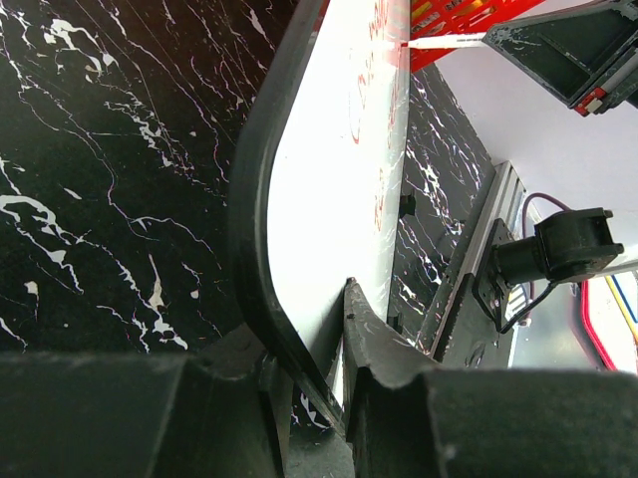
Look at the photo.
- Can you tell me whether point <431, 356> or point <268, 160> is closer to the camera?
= point <268, 160>
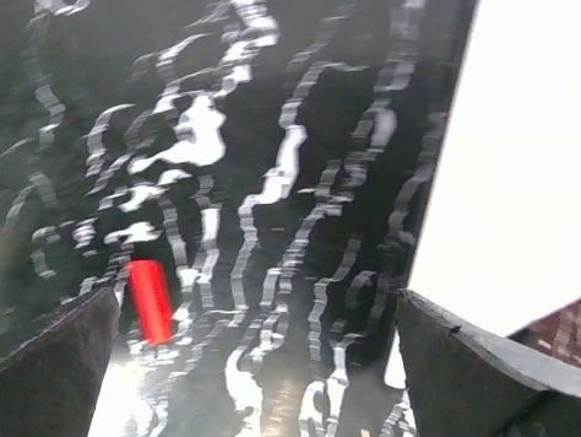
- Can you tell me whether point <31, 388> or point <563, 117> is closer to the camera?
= point <31, 388>
